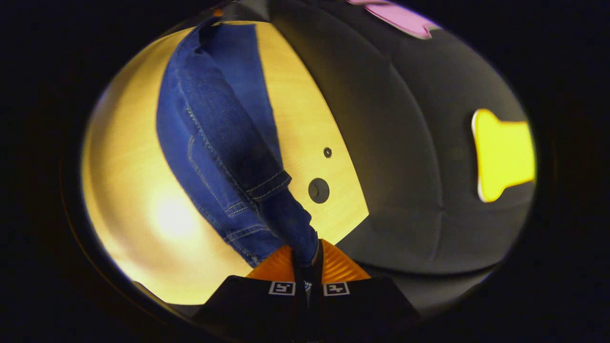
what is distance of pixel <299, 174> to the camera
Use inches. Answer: That's 11.0 inches.
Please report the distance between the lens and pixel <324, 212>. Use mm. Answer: 301 millimeters from the camera.
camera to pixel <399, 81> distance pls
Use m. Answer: I'd say 0.146 meters.
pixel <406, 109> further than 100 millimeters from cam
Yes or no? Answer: yes
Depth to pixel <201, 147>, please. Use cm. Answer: About 14.3 centimeters from the camera.
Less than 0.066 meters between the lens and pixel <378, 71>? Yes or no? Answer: no
